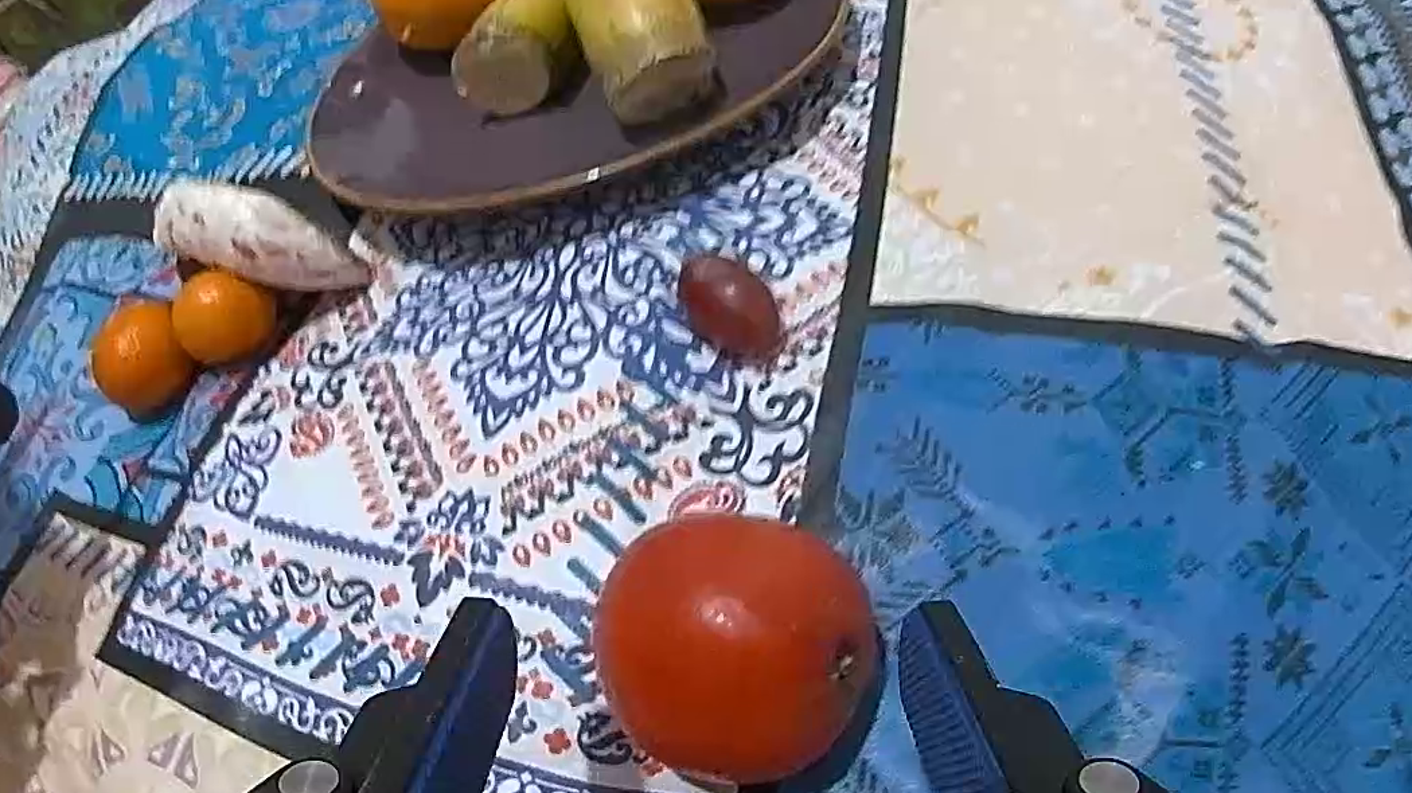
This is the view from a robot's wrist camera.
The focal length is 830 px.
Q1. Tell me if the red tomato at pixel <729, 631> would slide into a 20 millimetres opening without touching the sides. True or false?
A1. false

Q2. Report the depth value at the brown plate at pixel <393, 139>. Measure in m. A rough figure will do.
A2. 0.27 metres

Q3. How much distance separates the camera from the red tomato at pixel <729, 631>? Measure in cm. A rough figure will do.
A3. 13 centimetres

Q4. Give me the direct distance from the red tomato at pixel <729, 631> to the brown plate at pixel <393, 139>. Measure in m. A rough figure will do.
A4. 0.23 metres

